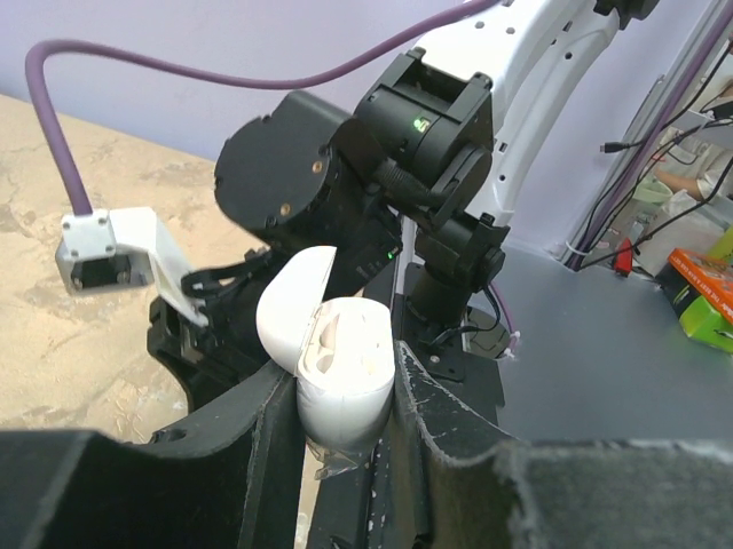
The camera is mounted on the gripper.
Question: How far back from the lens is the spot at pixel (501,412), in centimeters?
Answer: 43.4

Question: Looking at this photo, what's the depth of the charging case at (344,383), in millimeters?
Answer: 102

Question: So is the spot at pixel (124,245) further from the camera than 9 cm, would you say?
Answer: Yes.

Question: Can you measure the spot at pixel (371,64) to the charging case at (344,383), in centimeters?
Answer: 64.4

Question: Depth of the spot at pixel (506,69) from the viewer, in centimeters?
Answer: 25.1

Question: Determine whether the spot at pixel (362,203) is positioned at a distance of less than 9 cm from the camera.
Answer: No.

